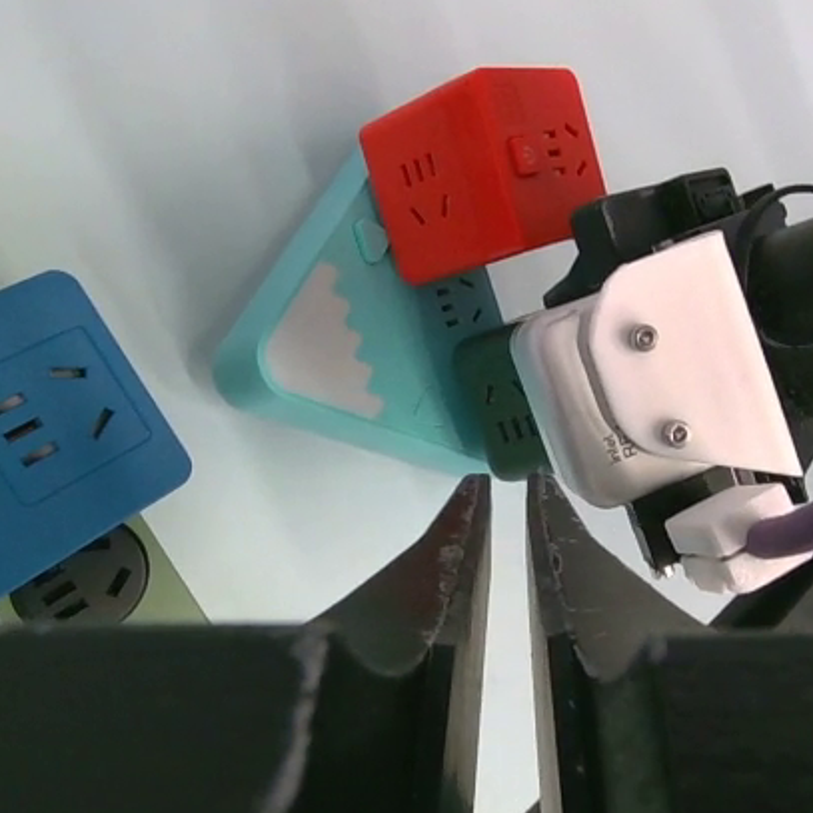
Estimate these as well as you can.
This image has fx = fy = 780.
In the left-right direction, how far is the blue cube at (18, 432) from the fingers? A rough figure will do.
My estimate is 11 cm left.
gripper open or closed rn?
Slightly open, narrow gap
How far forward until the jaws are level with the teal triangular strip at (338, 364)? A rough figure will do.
The teal triangular strip at (338, 364) is 10 cm ahead.
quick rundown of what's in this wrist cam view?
Several colorful power outlet blocks sit on a white surface, including a red cube, a teal triangular one, a dark green one and a blue one. Dark gripper jaws come in from the bottom edge. A silver camera on a bracket, with cables attached, covers part of the right side.
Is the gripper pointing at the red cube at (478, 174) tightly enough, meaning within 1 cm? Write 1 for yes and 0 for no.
0
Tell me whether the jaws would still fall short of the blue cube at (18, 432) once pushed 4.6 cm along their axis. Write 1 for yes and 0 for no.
0
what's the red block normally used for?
Plugging in electrical devices
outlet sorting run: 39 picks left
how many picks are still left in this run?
There are 39 picks left.
